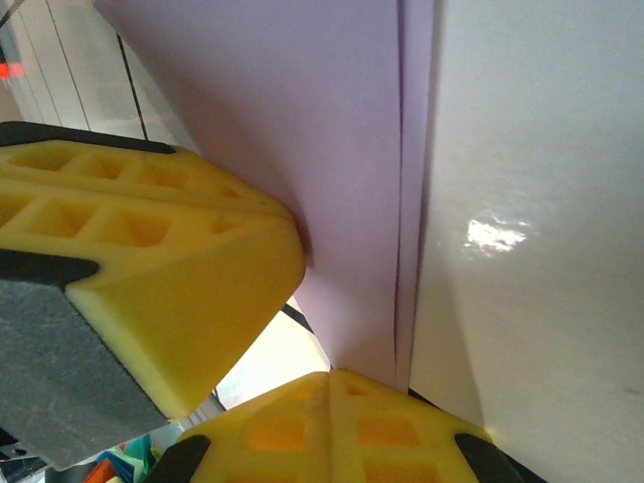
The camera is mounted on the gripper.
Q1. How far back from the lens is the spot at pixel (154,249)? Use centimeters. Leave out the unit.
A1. 6.3

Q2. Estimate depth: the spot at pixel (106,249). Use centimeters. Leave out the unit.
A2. 6.0

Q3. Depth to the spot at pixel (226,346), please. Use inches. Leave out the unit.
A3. 2.9

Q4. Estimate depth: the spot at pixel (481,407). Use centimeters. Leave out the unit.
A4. 6.4

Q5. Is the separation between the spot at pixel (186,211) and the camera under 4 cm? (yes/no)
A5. No.

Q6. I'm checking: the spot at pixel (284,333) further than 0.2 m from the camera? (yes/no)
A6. No.

